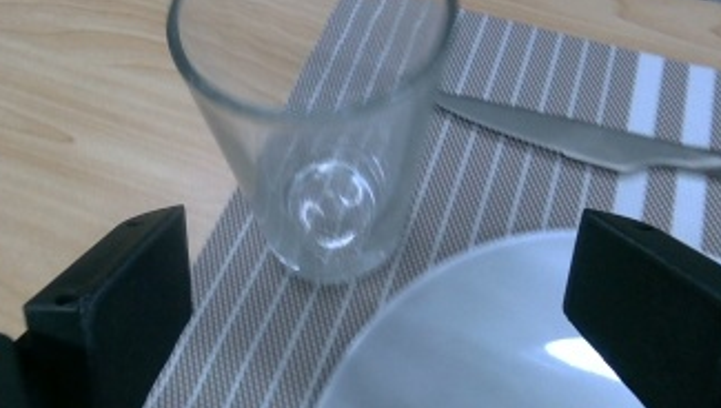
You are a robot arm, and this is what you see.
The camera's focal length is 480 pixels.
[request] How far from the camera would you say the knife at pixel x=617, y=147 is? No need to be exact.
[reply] ~21cm.
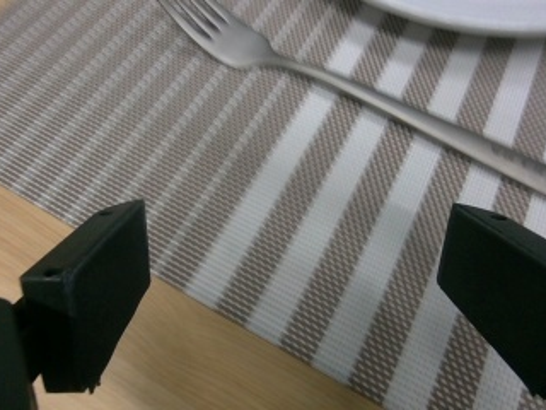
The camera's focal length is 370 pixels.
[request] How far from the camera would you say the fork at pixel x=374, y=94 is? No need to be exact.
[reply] ~15cm.
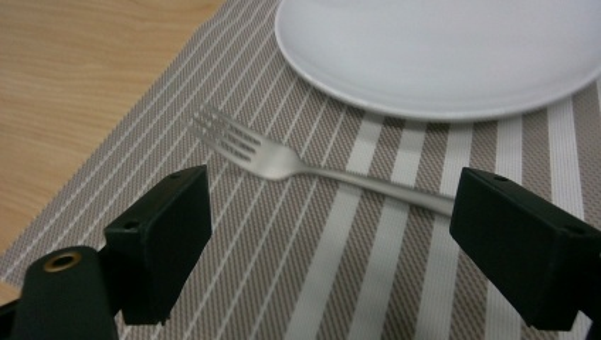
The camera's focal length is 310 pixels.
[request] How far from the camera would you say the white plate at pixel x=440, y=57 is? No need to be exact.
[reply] ~19cm.
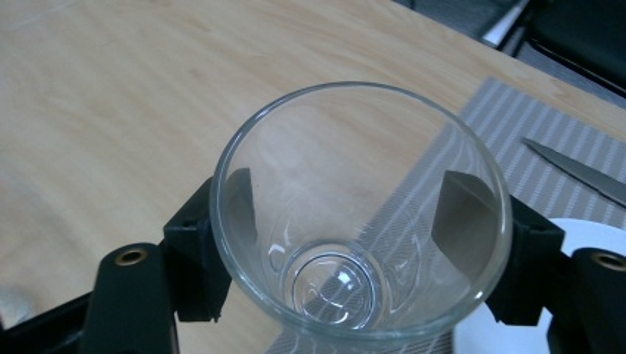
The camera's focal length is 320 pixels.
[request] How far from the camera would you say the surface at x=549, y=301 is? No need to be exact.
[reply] ~7cm.
